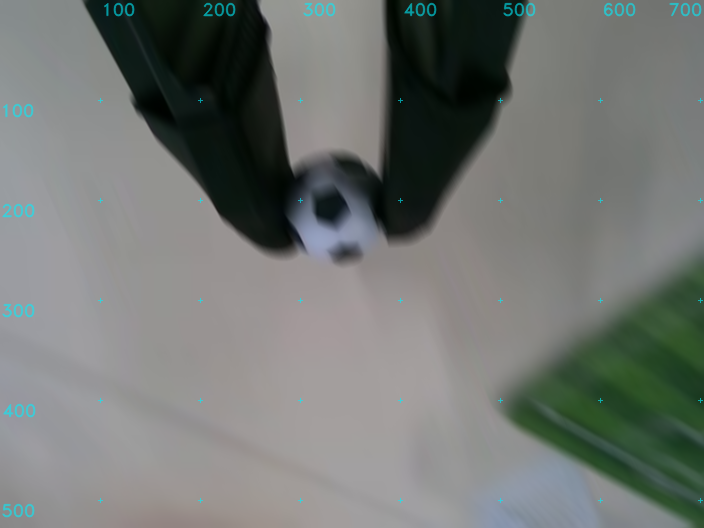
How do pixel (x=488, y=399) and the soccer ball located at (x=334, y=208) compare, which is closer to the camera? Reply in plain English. The soccer ball located at (x=334, y=208) is closer to the camera.
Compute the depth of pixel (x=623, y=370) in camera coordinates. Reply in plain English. It's 18.5 cm away.
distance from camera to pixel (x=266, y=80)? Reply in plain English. 7.1 cm or so.
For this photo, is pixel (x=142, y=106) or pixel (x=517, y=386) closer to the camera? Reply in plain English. The closer one is pixel (x=142, y=106).
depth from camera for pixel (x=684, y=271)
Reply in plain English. About 16.0 cm from the camera.
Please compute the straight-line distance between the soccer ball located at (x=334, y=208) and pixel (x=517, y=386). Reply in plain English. Close to 15.0 cm.
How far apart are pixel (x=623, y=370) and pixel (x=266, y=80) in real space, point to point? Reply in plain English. 18.8 cm or so.
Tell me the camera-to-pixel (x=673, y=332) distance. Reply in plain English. I'd estimate 17.4 cm.
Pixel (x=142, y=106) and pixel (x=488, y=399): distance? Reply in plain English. Straight line: 18.6 cm.
